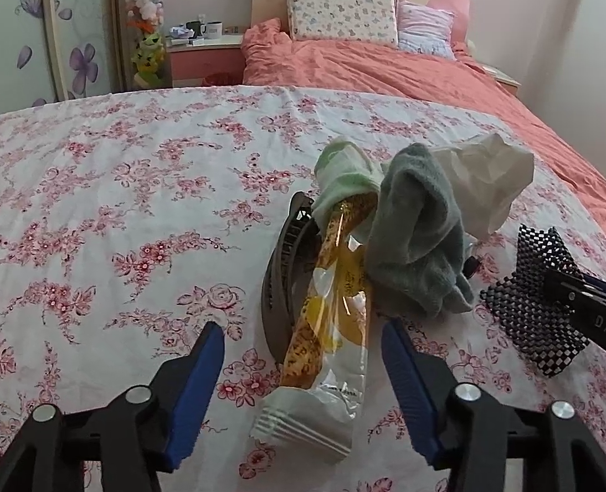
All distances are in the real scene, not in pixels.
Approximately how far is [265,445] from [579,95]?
3.33 m

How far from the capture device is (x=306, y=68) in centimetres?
130.2

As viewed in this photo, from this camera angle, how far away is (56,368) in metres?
0.14

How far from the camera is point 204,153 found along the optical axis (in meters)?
0.28

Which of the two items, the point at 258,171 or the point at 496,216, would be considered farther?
the point at 258,171

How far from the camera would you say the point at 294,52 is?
4.713ft

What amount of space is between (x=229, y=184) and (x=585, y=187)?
1.28 m

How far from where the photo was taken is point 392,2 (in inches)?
66.71

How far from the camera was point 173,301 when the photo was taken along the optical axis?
175mm

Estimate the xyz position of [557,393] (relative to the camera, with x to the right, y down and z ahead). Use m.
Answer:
(0.154, 0.090, 0.150)

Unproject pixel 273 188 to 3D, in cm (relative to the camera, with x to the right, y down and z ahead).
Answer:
(-2.2, -4.3, 25.4)

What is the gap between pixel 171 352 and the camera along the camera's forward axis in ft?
0.51

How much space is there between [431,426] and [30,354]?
19.2 cm

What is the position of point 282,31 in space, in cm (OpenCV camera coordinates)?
(-11.9, -121.7, 166.8)

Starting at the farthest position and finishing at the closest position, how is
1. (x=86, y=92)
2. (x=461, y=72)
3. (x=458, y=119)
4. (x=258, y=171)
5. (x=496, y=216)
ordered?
(x=461, y=72)
(x=86, y=92)
(x=458, y=119)
(x=258, y=171)
(x=496, y=216)

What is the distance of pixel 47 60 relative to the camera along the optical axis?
101.6cm

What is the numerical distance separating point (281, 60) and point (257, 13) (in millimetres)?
780

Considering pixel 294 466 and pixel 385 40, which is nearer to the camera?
pixel 294 466

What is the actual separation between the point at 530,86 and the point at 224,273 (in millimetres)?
3473

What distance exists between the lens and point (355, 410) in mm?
123

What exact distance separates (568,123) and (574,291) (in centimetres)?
316.1

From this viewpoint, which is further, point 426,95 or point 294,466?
point 426,95

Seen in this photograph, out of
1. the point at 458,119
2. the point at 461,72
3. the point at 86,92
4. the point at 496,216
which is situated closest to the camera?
the point at 496,216
